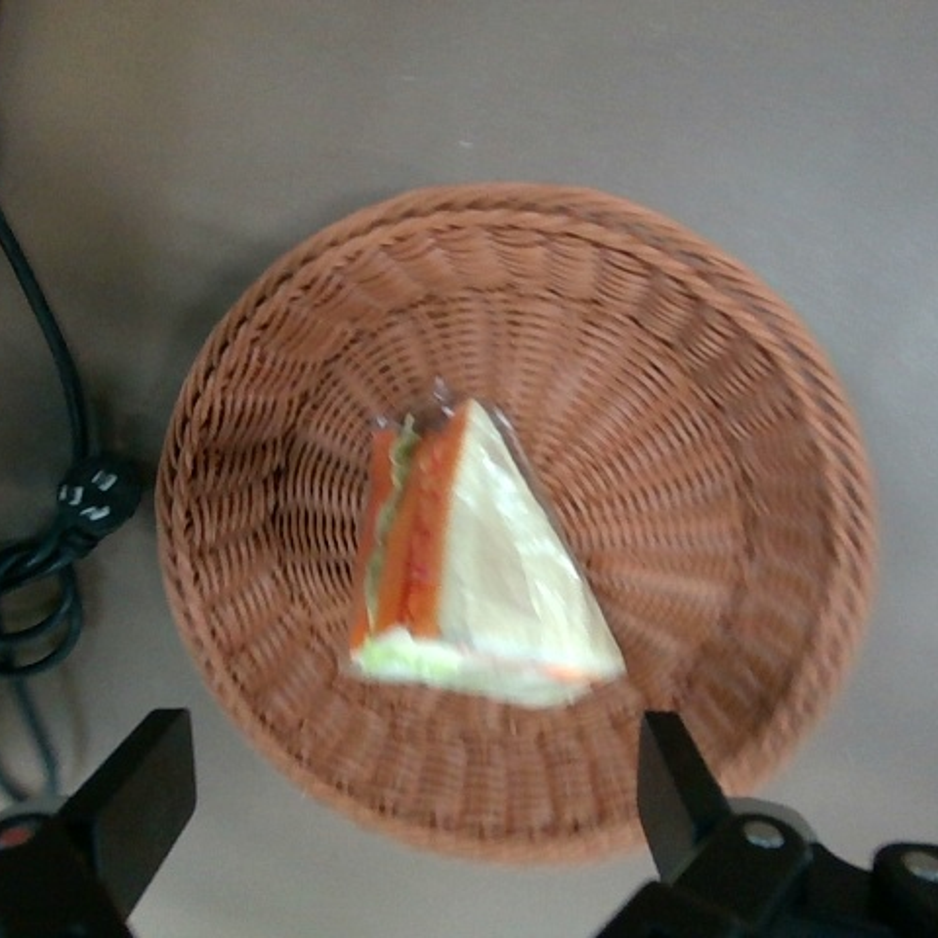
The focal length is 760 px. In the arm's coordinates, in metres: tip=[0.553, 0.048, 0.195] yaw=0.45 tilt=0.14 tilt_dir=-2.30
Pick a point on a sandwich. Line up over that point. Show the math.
Sandwich: pixel (473, 567)
Where the gripper would land: (479, 569)
Gap right in the image ≈ -0.002 m
Gap up in the image ≈ 0.000 m
Image right, in the arm's axes = (cos(yaw), sin(yaw)) = (cos(0.45), sin(0.45)) = (0.900, 0.435)
Image up, in the arm's axes = (-sin(yaw), cos(yaw)) = (-0.435, 0.900)
Move = gap right * image right + gap up * image up = -0.002 * (0.900, 0.435) + 0.000 * (-0.435, 0.900) = (-0.002, -0.001) m
Goal = tip + move = (0.553, 0.048) + (-0.002, -0.001) = (0.551, 0.047) m
Length of the move = sqrt((-0.002)^2 + (-0.001)^2) = 0.002 m
Lined up before moving (within 0.02 m)? 0.002 < 0.02, so yes
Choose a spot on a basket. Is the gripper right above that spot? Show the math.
Basket: pixel (688, 391)
Where the gripper would land: (479, 569)
Gap right in the image ≈ 0.080 m
Gap up in the image ≈ 0.050 m
Image right, in the arm's axes = (cos(yaw), sin(yaw)) = (cos(0.45), sin(0.45)) = (0.900, 0.435)
Image up, in the arm's axes = (-sin(yaw), cos(yaw)) = (-0.435, 0.900)
Move = gap right * image right + gap up * image up = 0.080 * (0.900, 0.435) + 0.050 * (-0.435, 0.900) = (0.050, 0.080) m
Goal = tip + move = (0.553, 0.048) + (0.050, 0.080) = (0.603, 0.128) m
Length of the move = sqrt(0.050^2 + 0.080^2) = 0.094 m
Lined up (within 0.02 m)? 0.094 >= 0.02, so no
